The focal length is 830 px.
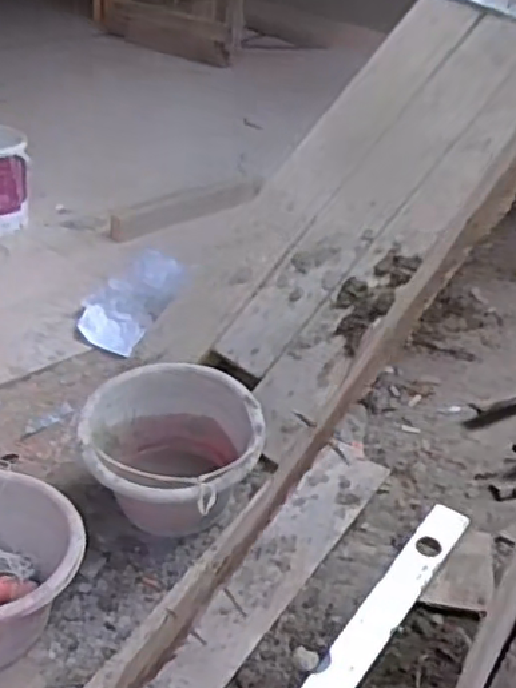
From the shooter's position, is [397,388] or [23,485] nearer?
[23,485]

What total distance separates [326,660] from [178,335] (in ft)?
2.008

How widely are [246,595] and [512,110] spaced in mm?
819

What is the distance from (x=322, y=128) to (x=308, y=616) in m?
0.840

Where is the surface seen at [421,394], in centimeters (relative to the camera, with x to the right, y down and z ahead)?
(28.3, 9.4, 148.4)

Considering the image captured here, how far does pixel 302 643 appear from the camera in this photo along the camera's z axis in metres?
0.970

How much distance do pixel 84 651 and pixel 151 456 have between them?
0.308 metres

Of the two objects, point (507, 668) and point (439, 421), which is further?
point (439, 421)

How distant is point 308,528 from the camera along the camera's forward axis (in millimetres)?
1087

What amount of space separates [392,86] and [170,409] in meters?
0.661

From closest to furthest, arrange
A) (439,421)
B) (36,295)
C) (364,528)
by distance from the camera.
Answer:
(364,528) < (439,421) < (36,295)

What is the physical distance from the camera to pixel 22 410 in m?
1.335

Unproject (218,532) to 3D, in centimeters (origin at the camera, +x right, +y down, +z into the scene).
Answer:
(-5.3, 25.5, 108.8)

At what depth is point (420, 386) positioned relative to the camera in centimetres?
151.4

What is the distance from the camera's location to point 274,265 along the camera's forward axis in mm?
1368

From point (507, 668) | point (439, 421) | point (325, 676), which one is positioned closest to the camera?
point (507, 668)

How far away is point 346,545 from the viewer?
3.564ft

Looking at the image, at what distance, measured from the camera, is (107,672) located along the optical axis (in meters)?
0.946

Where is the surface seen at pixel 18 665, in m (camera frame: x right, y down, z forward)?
(-0.299, 0.402, 0.968)

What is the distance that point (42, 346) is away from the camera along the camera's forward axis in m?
1.484

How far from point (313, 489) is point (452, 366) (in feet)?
1.854

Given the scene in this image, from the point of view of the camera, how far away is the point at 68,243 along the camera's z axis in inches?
77.46

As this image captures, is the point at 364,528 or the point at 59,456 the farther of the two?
the point at 59,456
